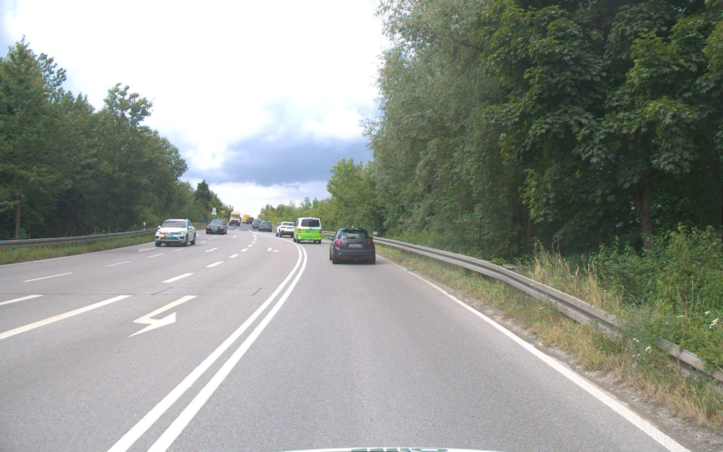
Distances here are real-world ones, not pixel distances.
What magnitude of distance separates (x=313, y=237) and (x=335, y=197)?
14.1 metres

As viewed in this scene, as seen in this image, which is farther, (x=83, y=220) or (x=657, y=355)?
(x=83, y=220)

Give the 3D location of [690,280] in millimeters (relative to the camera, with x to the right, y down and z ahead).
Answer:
(5391, 927, 10149)

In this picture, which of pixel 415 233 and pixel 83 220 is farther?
pixel 83 220

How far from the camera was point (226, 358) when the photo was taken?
7044 mm

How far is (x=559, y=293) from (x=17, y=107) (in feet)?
97.5

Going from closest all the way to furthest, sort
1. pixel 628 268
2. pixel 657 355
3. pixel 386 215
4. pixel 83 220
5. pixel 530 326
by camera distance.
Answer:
pixel 657 355 → pixel 530 326 → pixel 628 268 → pixel 386 215 → pixel 83 220

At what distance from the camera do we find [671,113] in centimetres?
1009

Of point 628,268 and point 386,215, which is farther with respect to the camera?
point 386,215

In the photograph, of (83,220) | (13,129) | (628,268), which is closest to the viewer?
(628,268)

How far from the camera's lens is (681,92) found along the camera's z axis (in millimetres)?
11611

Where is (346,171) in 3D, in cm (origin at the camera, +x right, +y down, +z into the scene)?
(-206, -484, 6059)

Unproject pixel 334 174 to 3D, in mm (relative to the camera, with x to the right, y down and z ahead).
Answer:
(-3513, -4932, 65750)

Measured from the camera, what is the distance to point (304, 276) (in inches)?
738

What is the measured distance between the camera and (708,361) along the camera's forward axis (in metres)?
5.39

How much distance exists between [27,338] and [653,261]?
11.1 metres

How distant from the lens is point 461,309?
11243 mm

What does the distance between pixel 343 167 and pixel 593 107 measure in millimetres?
47876

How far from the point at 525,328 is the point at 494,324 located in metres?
0.68

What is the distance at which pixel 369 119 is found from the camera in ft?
88.6

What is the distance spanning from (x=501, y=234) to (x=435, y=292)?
7.23 metres

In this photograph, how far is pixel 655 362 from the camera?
571cm

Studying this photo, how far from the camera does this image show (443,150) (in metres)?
22.4
